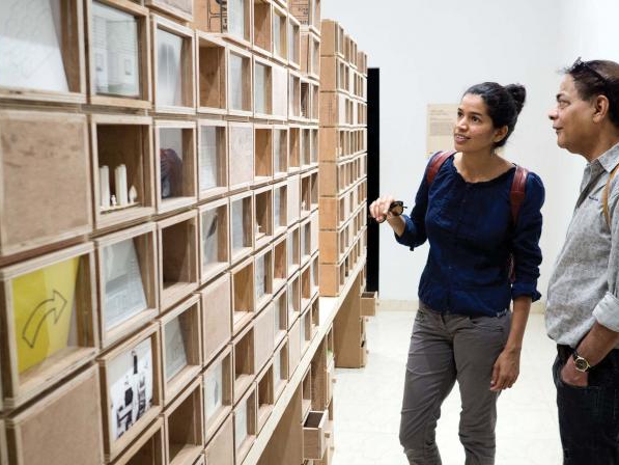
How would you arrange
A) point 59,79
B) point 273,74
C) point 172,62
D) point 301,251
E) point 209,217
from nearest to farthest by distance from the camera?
point 59,79, point 172,62, point 209,217, point 273,74, point 301,251

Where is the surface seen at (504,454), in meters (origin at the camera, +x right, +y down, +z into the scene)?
(0.92, 1.04, 3.13)

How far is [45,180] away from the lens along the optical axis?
0.83 meters

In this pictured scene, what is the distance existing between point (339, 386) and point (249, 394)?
237 centimetres

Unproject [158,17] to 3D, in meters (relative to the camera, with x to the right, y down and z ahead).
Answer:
(-0.25, -0.36, 1.13)

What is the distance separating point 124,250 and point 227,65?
572 mm

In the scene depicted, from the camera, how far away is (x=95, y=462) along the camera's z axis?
3.21 feet

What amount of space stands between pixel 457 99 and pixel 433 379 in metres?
4.06

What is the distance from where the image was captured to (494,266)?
196cm

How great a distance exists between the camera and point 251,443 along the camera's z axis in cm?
180

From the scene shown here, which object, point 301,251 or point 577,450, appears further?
point 301,251

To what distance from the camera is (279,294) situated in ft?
6.63

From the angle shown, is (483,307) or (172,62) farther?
(483,307)

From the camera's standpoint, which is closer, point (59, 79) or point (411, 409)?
point (59, 79)

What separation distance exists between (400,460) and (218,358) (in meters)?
1.85

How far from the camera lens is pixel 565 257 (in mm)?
1636

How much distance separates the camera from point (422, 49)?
5.61 metres

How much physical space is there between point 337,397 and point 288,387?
69.8 inches

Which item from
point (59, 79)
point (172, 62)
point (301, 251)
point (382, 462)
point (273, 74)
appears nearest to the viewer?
point (59, 79)

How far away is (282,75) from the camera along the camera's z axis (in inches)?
79.4

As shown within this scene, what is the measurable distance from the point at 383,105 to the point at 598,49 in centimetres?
212

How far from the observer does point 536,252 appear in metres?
1.92

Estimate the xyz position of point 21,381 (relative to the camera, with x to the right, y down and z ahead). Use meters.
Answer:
(-0.35, 0.18, 0.81)
